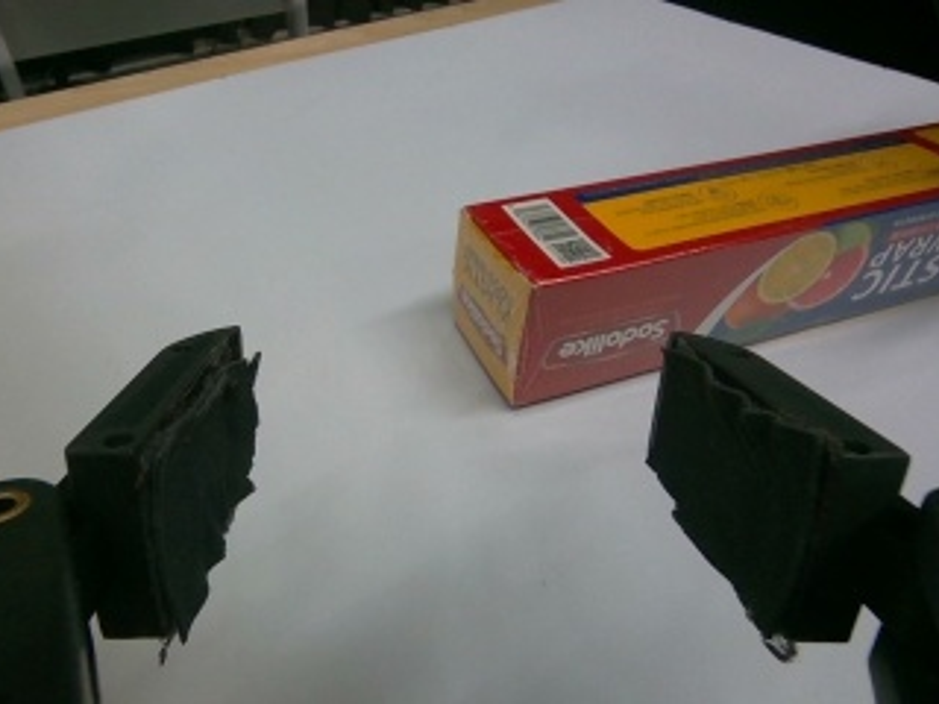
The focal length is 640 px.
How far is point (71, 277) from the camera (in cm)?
27.6
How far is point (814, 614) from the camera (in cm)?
7.3
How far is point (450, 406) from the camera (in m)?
0.225
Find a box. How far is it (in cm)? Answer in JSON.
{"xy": [752, 247], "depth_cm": 20.8}
